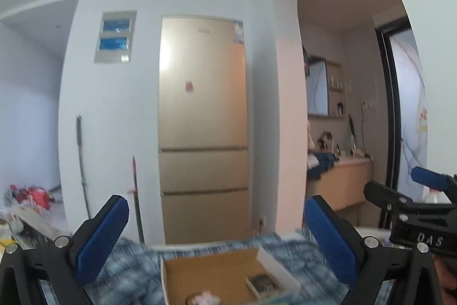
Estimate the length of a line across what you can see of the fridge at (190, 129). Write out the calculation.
Real size ≈ 51.4 cm
Opposite edges: (158, 130), (247, 128)
Size in pixels = √((247 - 158)² + (130 - 128)²) = 89 px
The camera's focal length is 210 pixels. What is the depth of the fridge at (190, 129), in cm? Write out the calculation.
Distance from the camera = focal length × real size / size in pixels = 210 × 51.4 / 89 = 121.3 cm
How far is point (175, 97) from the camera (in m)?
1.159
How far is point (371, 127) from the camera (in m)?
1.754
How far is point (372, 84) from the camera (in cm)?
171.4
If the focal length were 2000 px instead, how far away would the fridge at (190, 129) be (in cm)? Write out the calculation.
Distance from the camera = focal length × real size / size in pixels = 2000 × 51.4 / 89 = 1155.1 cm
